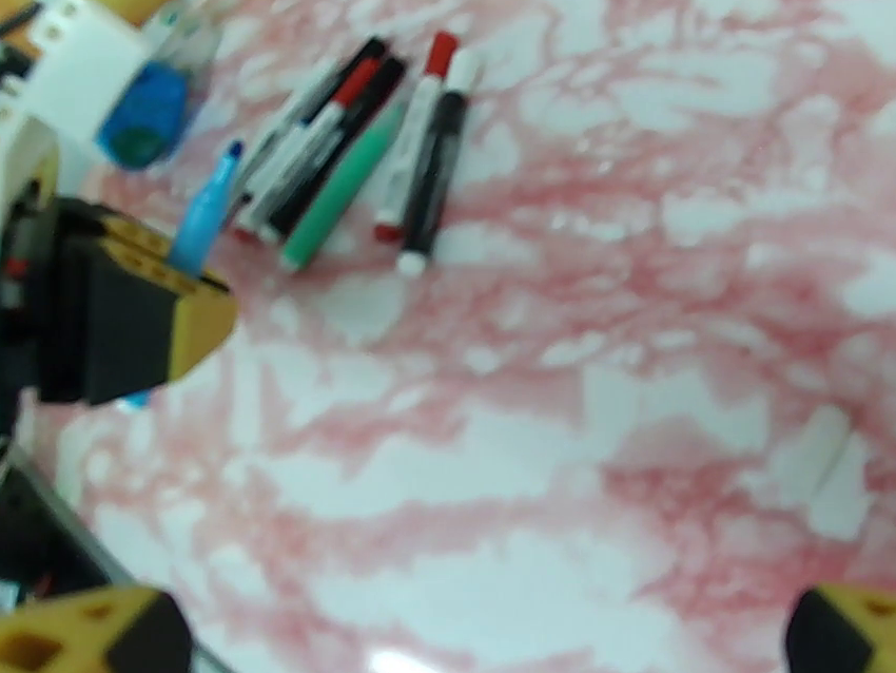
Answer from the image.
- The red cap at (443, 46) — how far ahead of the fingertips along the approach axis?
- Approx. 38.0cm.
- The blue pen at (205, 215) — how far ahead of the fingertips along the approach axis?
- Approx. 18.8cm.
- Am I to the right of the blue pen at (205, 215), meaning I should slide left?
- yep
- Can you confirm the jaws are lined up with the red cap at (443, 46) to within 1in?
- nope
